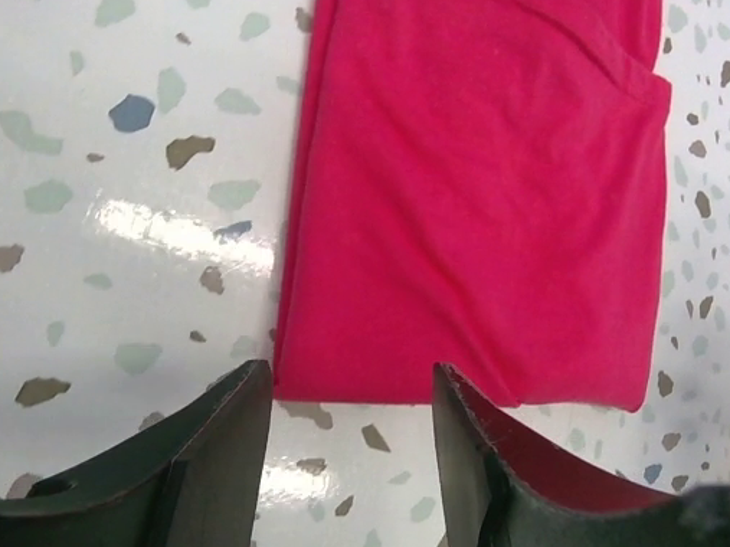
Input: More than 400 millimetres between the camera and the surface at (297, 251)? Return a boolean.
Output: false
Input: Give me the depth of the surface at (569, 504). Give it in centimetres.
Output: about 6.1 centimetres
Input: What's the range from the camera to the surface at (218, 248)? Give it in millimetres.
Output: about 214 millimetres
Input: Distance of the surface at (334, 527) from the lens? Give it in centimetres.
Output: about 23.6 centimetres
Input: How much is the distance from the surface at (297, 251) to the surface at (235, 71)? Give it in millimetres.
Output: about 73 millimetres
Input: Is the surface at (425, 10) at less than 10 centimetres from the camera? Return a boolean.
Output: false
